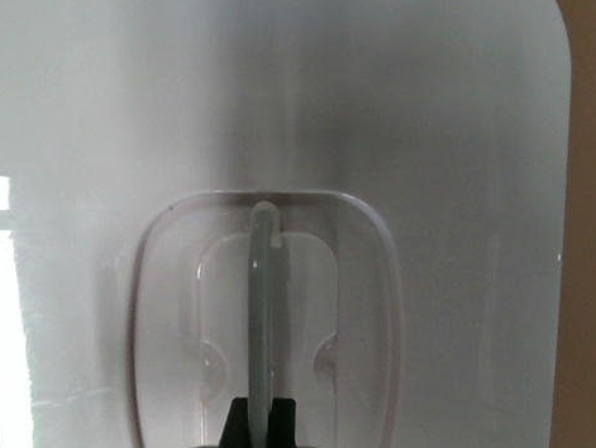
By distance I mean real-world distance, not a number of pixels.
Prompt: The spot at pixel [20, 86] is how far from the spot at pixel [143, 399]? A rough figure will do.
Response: approx. 5 inches

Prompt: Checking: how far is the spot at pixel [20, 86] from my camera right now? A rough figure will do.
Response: approx. 6 inches

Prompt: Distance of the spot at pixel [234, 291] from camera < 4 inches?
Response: no

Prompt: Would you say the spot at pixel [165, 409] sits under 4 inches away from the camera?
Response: no

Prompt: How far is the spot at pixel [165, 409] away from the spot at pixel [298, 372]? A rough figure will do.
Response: approx. 2 inches

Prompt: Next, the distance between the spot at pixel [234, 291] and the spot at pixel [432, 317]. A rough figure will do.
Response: approx. 3 inches

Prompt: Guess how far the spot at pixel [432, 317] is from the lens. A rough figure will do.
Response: approx. 8 inches

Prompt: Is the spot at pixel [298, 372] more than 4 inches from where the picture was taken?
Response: yes

